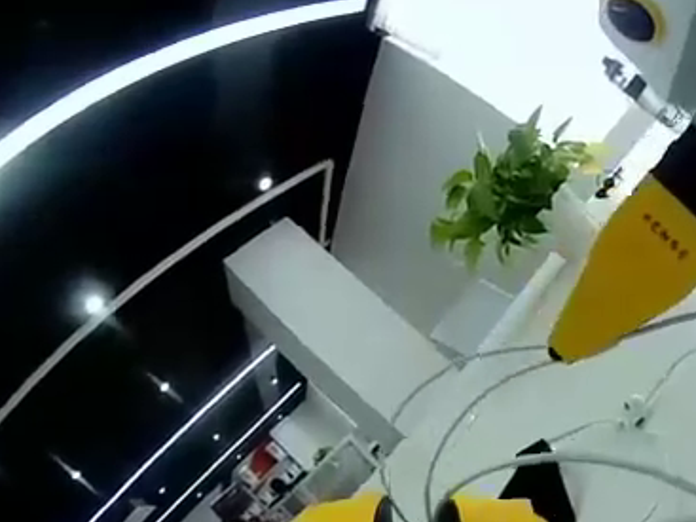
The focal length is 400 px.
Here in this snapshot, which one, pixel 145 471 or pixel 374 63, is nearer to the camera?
pixel 374 63

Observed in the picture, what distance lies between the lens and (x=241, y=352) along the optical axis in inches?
178.18

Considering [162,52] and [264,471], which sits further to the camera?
[264,471]

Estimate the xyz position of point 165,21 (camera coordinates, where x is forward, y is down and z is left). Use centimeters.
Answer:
(168.4, -127.1, 99.7)

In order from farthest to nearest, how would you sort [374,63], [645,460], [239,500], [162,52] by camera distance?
[239,500]
[374,63]
[162,52]
[645,460]

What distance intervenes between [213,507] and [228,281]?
2899 mm

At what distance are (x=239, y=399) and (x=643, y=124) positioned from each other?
501.5 cm

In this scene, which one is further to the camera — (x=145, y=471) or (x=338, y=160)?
(x=145, y=471)

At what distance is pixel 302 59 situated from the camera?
2.532 meters

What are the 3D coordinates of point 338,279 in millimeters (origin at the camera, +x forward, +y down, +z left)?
(3278, 154, 78)

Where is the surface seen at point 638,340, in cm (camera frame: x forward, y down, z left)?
(22.6, 5.2, -20.4)

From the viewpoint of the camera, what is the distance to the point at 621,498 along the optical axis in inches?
4.82

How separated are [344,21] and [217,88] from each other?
1010 mm

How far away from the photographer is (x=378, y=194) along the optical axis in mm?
3442

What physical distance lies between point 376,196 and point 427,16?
1.620m

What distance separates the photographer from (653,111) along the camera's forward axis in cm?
74.2

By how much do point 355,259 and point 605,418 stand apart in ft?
13.017

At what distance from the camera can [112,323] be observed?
2.878 metres

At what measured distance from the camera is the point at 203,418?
4676 millimetres

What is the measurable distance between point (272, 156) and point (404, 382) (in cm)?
199.2

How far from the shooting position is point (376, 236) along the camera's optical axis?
3.732m

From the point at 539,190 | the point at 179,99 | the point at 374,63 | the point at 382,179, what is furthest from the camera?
the point at 382,179

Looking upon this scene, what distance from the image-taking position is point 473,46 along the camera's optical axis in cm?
220.9
